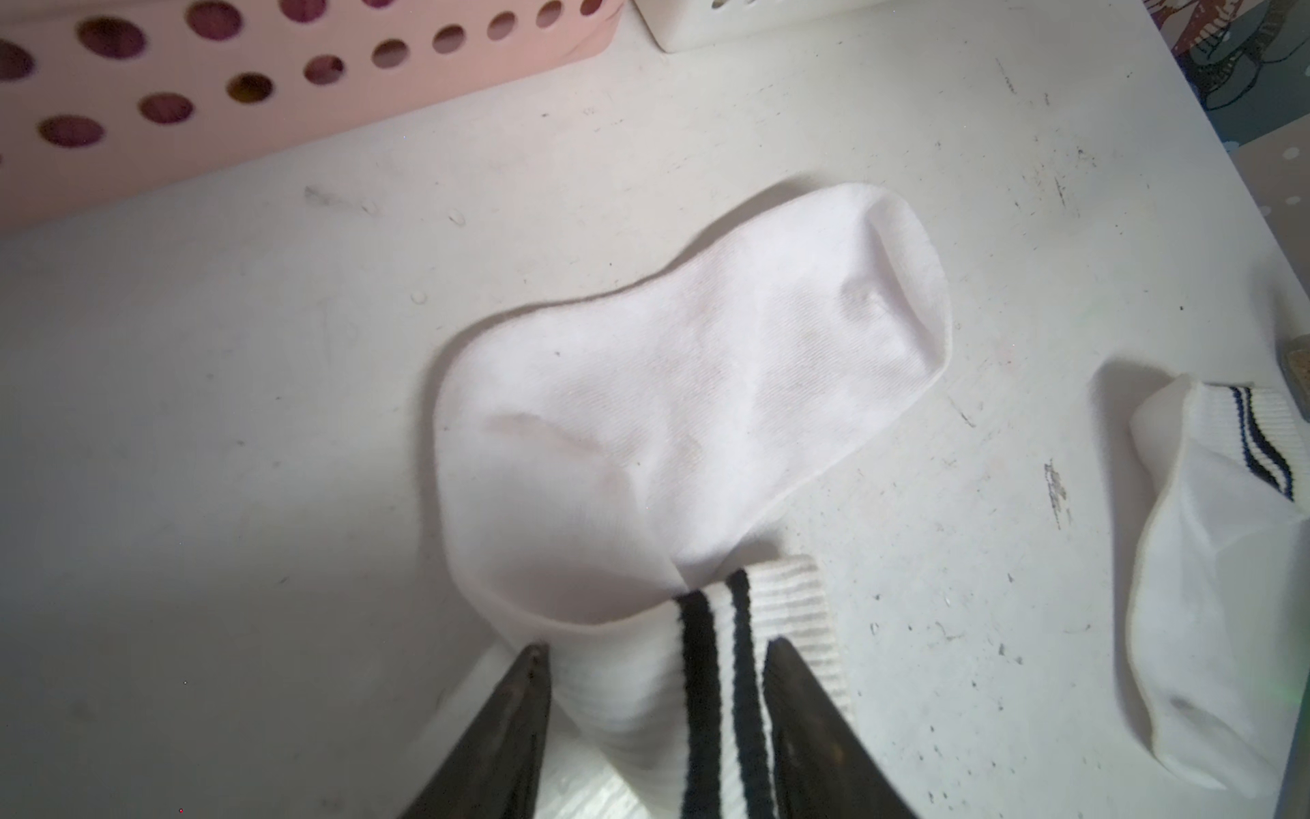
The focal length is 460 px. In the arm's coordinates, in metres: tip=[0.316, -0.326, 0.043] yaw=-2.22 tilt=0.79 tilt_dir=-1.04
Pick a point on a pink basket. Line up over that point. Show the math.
Pink basket: at (147, 95)
Spot straight below the gripper: (642, 653)
Offset right in the picture ≈ -0.100 m
Offset up in the picture ≈ 0.097 m
Picture right, in the arm's axes = (cos(yaw), sin(yaw)) = (cos(-2.22), sin(-2.22)) = (-0.605, -0.797)
Picture up, in the arm's axes = (-sin(yaw), cos(yaw)) = (0.797, -0.605)
Move = offset right × picture right + offset up × picture up = -0.100 × (-0.605, -0.797) + 0.097 × (0.797, -0.605) = (0.138, 0.021) m
Target = tip + move = (0.316, -0.326) + (0.138, 0.021) = (0.454, -0.305) m
Length of the move = √(0.138² + 0.021²) = 0.140 m
Lined up already (within 0.02 m)? 0.140 ≥ 0.02, so no
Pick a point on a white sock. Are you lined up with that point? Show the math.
White sock: at (638, 413)
Spot straight below the gripper: (642, 653)
Offset right in the picture ≈ 0.006 m
Offset up in the picture ≈ 0.055 m
Picture right, in the arm's axes = (cos(yaw), sin(yaw)) = (cos(-2.22), sin(-2.22)) = (-0.605, -0.797)
Picture up, in the arm's axes = (-sin(yaw), cos(yaw)) = (0.797, -0.605)
Move = offset right × picture right + offset up × picture up = 0.006 × (-0.605, -0.797) + 0.055 × (0.797, -0.605) = (0.040, -0.038) m
Target = tip + move = (0.316, -0.326) + (0.040, -0.038) = (0.356, -0.364) m
Length of the move = √(0.040² + (-0.038)²) = 0.055 m
Lined up (within 0.02 m)? 0.055 ≥ 0.02, so no
